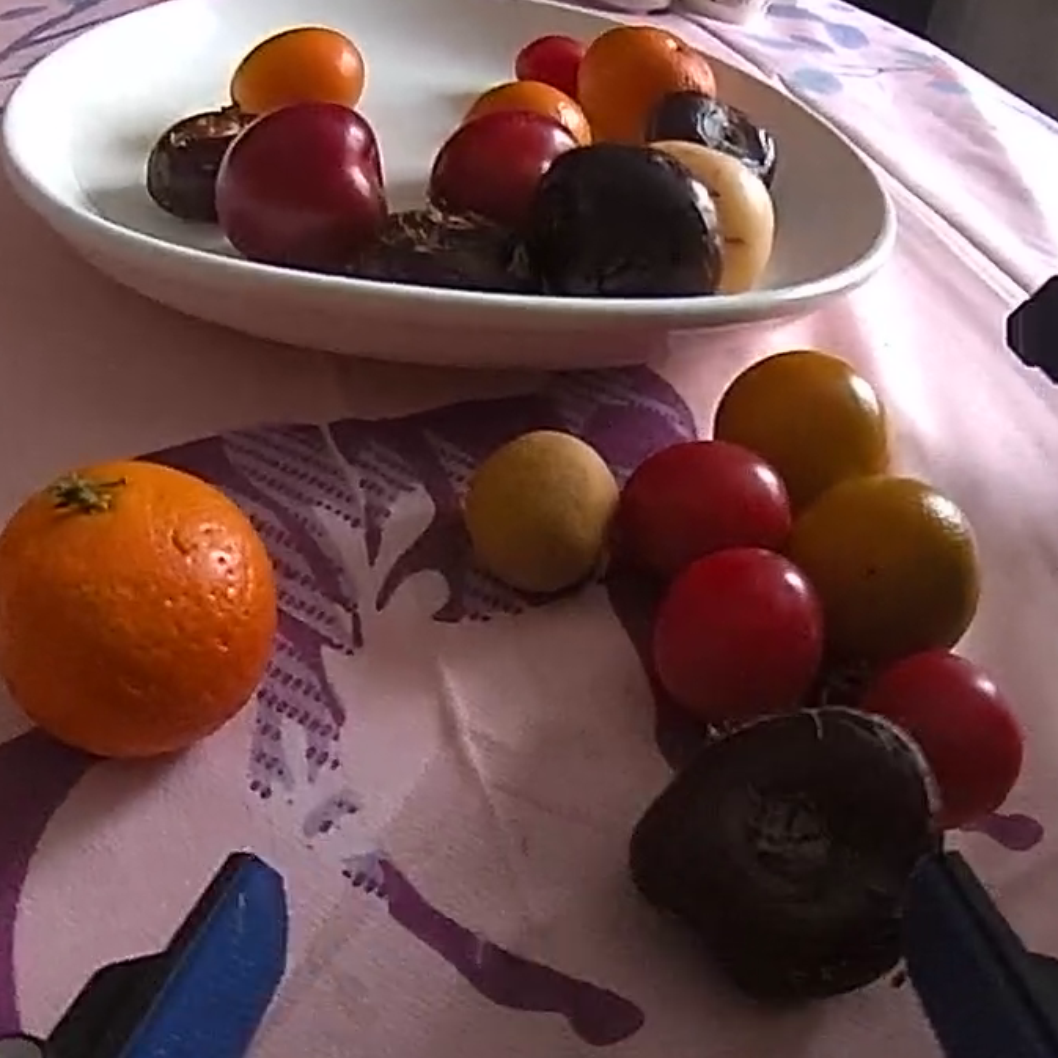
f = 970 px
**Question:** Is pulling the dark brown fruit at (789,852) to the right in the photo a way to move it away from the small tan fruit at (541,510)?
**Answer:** yes

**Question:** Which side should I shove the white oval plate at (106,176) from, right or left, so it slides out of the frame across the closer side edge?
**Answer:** right

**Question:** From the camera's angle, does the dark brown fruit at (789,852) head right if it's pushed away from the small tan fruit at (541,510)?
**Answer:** yes

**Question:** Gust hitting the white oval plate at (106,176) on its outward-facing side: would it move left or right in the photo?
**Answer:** right

